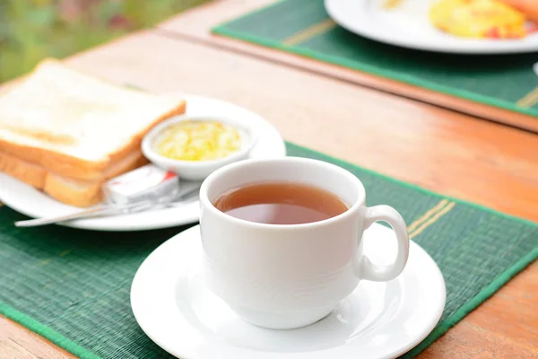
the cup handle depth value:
61.9 cm
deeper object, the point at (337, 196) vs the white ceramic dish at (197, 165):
the white ceramic dish at (197, 165)
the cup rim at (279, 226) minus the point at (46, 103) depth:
-27.9 cm
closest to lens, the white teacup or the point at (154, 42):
the white teacup
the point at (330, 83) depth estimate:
98.7 cm
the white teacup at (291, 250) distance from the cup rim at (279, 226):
1.5 cm
